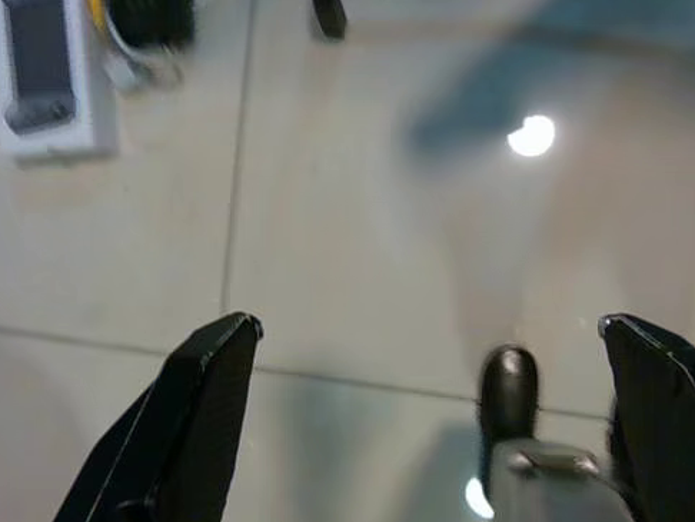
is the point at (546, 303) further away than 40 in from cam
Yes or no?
No.
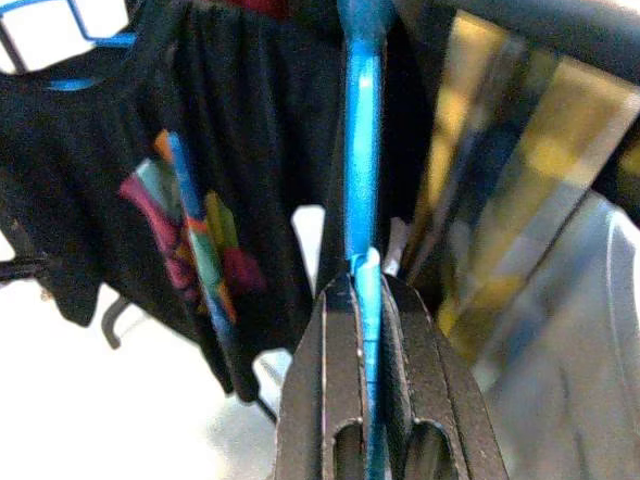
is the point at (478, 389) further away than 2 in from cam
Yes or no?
Yes.
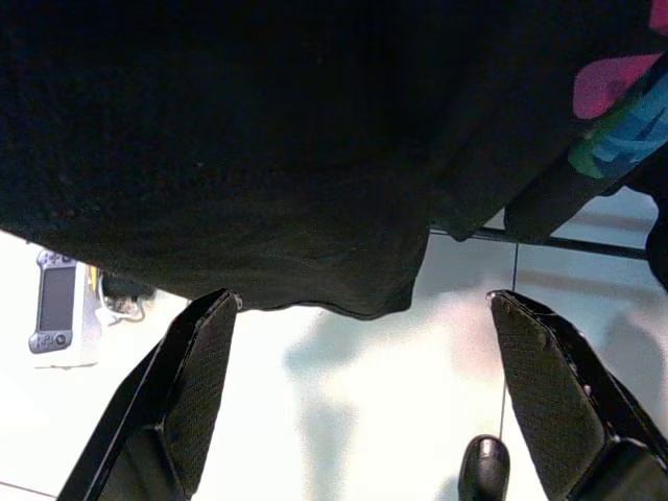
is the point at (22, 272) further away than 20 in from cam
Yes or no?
Yes.
